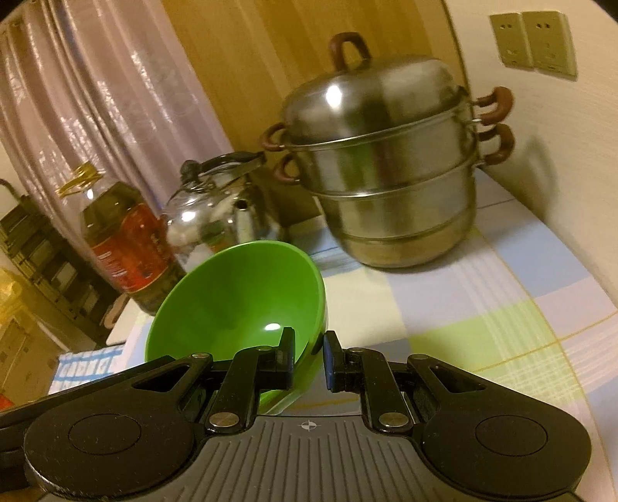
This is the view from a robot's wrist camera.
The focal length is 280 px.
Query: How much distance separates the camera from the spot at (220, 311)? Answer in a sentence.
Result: The distance from the camera to the spot at (220, 311) is 22.5 cm.
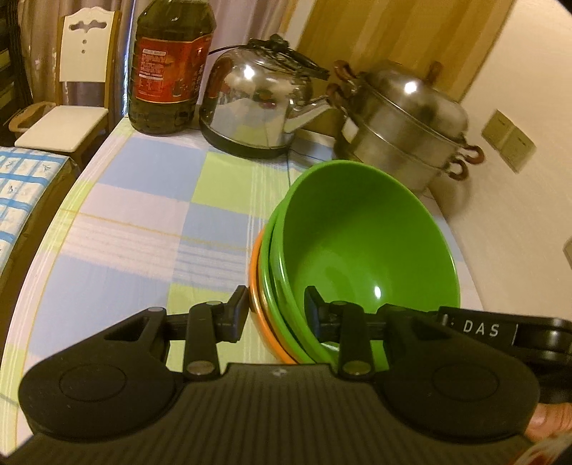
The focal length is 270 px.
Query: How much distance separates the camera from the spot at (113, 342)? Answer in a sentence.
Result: The distance from the camera to the spot at (113, 342) is 6.2 cm.
